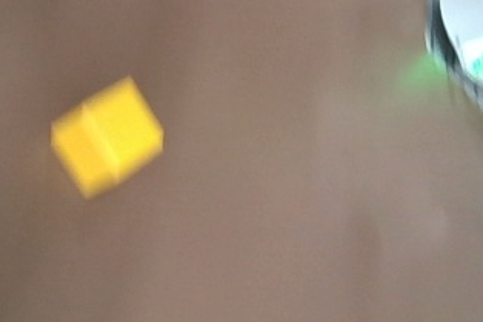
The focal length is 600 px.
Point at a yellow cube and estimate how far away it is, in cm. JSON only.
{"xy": [108, 137], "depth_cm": 39.9}
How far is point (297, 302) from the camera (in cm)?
53.1
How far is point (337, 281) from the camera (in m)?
0.57
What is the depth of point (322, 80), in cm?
66.2
